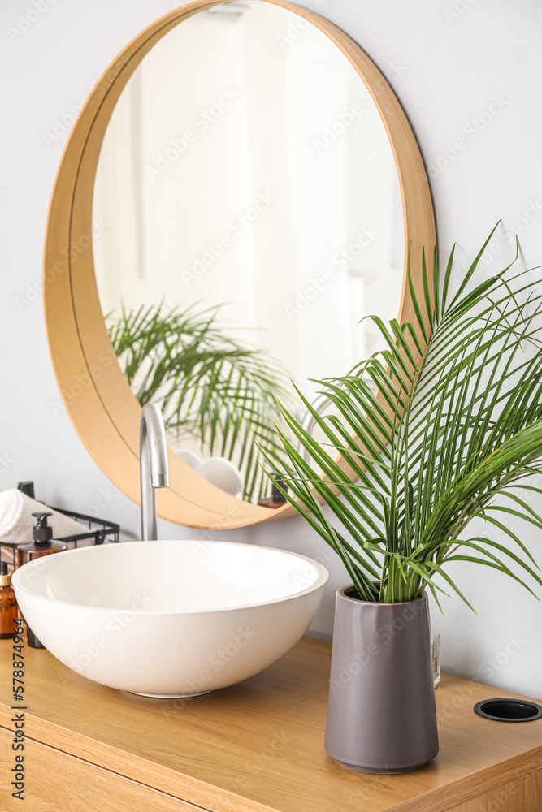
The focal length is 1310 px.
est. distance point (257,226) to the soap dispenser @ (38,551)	0.6 meters
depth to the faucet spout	2.0 meters
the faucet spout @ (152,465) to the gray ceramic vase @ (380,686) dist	0.6 meters
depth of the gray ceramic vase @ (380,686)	1.5 meters
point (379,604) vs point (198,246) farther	Point (198,246)
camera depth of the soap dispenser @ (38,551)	2.0 meters
